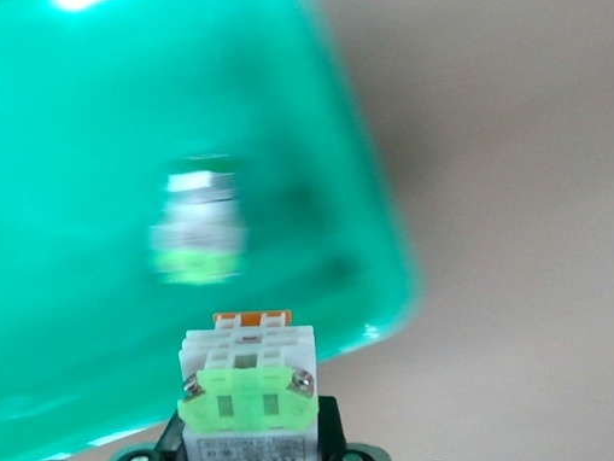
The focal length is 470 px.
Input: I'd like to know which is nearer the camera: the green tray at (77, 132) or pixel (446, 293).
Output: The green tray at (77, 132)
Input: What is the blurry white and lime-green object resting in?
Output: a green tray
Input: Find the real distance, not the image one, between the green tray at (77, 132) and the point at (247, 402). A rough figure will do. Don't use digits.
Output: Nineteen centimetres
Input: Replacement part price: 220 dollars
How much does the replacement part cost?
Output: 220 dollars
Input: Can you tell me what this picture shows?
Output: A gripper with black fingers holds a white and lime-green part near a shiny green tray, which has a blurry part of similar colours in it, on a plain beige-grey surface.
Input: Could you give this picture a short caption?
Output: Gripper holding a part beside a green tray
